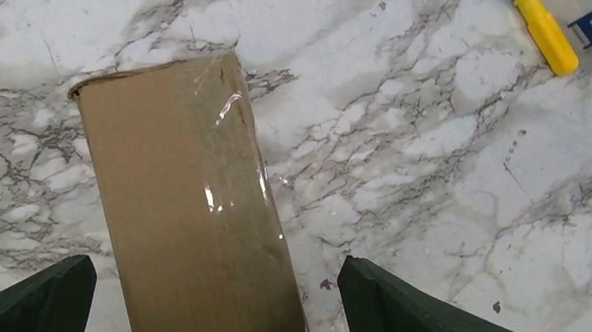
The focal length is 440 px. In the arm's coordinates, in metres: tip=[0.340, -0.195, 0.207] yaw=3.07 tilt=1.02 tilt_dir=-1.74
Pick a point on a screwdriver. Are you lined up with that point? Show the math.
Screwdriver: pixel (549, 37)
Spot straight below the gripper: (215, 268)
Offset right in the image ≈ 0.311 m
Offset up in the image ≈ 0.202 m
Image right, in the arm's axes = (cos(yaw), sin(yaw)) = (cos(3.07), sin(3.07)) = (-0.997, 0.072)
Image up, in the arm's axes = (-sin(yaw), cos(yaw)) = (-0.072, -0.997)
Move = offset right * image right + offset up * image up = 0.311 * (-0.997, 0.072) + 0.202 * (-0.072, -0.997) = (-0.325, -0.179) m
Target = tip + move = (0.340, -0.195) + (-0.325, -0.179) = (0.015, -0.374) m
Distance to move = sqrt((-0.325)^2 + (-0.179)^2) = 0.371 m
Lined up (within 0.02 m)? 0.371 >= 0.02, so no
